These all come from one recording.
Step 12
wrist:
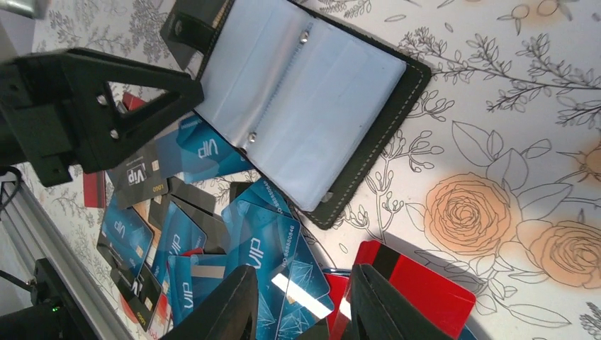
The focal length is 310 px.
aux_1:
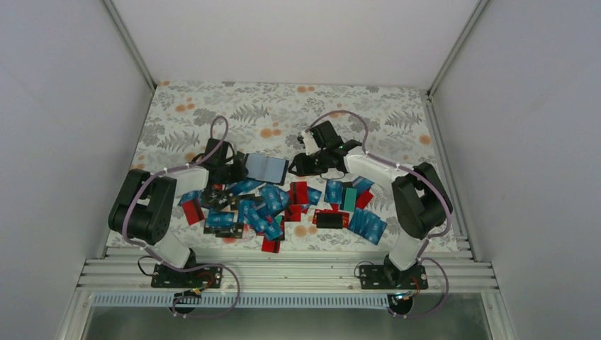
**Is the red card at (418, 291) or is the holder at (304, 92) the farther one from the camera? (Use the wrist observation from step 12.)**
The holder.

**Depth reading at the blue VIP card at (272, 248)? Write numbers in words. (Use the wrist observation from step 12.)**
Twenty centimetres.

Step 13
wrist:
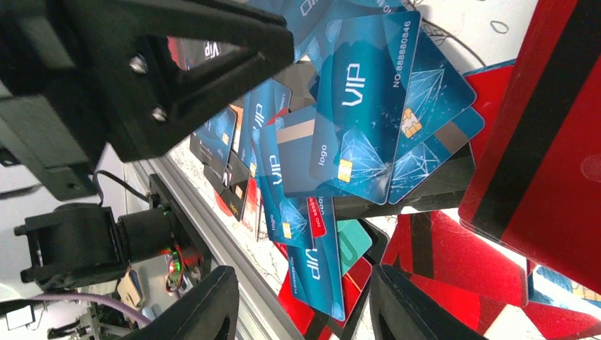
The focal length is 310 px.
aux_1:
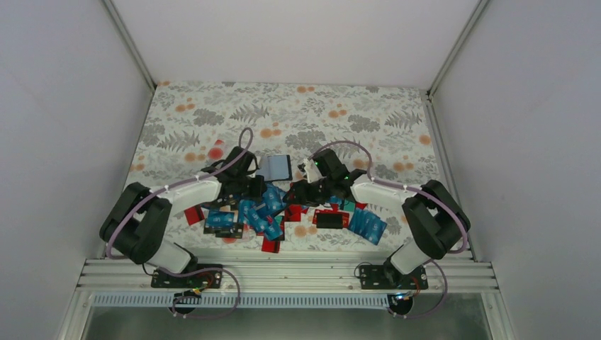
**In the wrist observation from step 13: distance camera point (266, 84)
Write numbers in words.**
Twenty-one centimetres.

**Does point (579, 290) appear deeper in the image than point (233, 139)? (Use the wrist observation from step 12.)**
No.

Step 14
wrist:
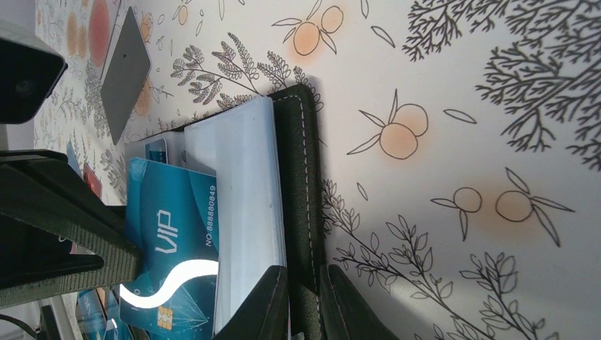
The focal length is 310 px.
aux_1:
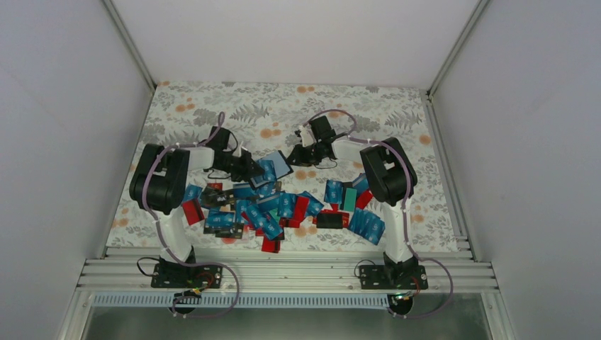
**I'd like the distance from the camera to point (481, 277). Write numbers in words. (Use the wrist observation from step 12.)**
Fourteen centimetres.

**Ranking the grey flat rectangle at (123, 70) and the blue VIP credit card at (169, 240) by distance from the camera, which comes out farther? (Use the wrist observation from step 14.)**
The grey flat rectangle.

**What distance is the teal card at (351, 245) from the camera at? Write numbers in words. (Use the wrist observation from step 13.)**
Seventeen centimetres.

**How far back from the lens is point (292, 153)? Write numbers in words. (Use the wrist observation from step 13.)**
Twenty centimetres.

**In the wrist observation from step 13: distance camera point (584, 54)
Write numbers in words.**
Nine centimetres.

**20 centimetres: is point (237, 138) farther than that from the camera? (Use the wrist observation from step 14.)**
No.

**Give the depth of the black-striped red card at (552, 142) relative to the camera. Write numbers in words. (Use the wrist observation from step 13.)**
Nine centimetres.

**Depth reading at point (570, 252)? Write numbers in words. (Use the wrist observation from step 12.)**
Twelve centimetres.

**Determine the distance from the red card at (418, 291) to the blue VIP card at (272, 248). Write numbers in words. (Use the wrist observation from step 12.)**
Nine centimetres.

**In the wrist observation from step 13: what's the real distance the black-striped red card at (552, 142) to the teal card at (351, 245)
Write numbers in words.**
Eleven centimetres.

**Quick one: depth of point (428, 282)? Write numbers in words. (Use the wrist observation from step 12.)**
Fourteen centimetres.

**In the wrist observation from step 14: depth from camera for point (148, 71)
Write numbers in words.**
Eighteen centimetres.

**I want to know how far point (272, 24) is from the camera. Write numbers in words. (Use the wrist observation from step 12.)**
Twenty centimetres.

